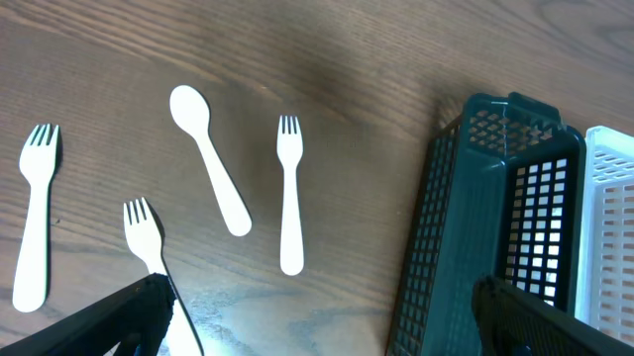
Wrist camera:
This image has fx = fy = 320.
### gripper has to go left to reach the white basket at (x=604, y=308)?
Nope.

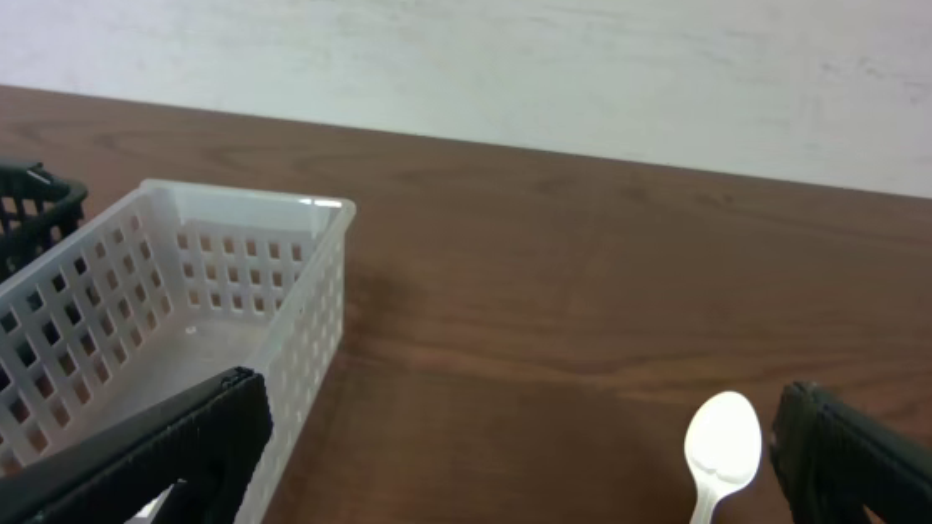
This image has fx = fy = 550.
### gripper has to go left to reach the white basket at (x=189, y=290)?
Yep.

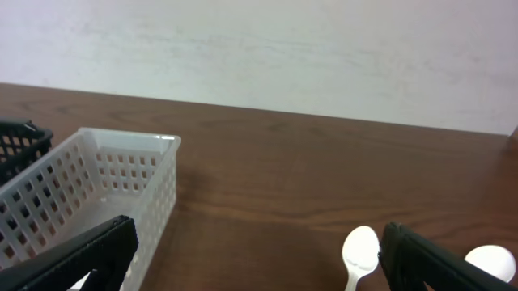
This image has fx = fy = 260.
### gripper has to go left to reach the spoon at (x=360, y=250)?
Nope.

